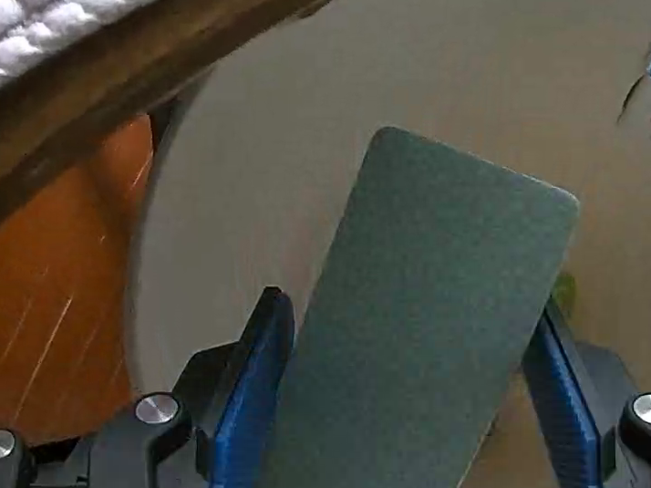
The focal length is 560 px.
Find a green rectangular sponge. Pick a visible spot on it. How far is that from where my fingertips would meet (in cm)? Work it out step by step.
Where the fingertips would meet: at (400, 318), depth ≈ 13.1 cm
Green rectangular sponge: at (449, 248), depth ≈ 9.3 cm
Forward = object depth - fingertip depth = 9.3 - 13.1 = -3.8 cm
Right of the fingertips ≈ 0.8 cm
Down from the fingertips ≈ -2.2 cm
Straight-line distance = √(forward² + right² + down²) = √((-3.8)² + 0.8² + (-2.2)²) = 4.5 cm
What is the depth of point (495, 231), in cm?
9.2
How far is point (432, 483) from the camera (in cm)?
8.8
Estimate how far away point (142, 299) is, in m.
0.130
